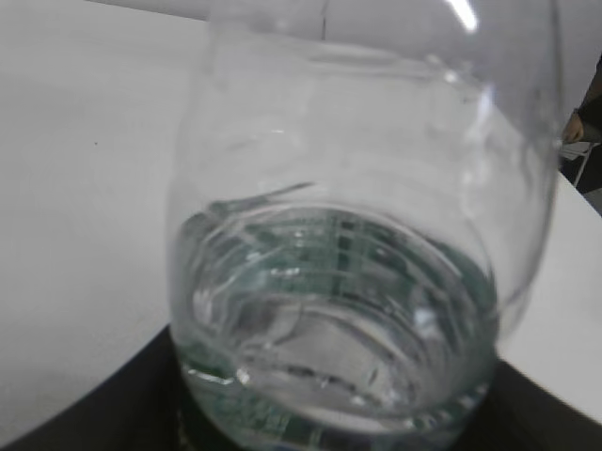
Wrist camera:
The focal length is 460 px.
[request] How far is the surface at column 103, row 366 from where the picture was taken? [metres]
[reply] about 0.157 m
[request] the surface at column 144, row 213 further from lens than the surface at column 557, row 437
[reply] yep
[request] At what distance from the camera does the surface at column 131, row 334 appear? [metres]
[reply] about 0.170 m
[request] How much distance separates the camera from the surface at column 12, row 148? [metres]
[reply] about 0.267 m
